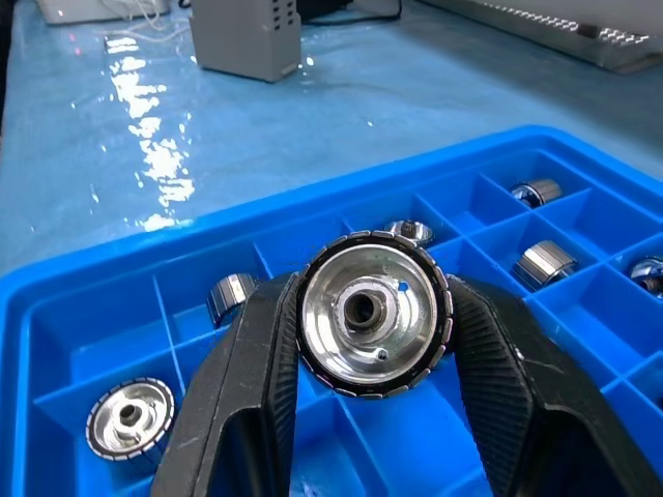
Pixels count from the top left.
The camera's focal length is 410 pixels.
Question: Is the spot at pixel <359, 354> or is the spot at pixel <330, 199> the farther one from the camera?
Answer: the spot at pixel <330, 199>

Question: The spot at pixel <56, 98> farther than the spot at pixel <104, 227> by?
Answer: 18.1 centimeters

Question: If I drew a straight line from the spot at pixel <353, 436> to the spot at pixel <359, 354>, how long would it be?
Answer: 8.0 centimeters

Question: how far between the spot at pixel <330, 199> and the spot at pixel <104, 227>
Answer: 17.7 centimeters

Question: Let me know the depth of the spot at pixel <274, 356>.
Answer: 6.8 centimeters

Question: I'd like the distance from the camera to the spot at pixel <382, 271>.
Answer: 9.4 centimeters

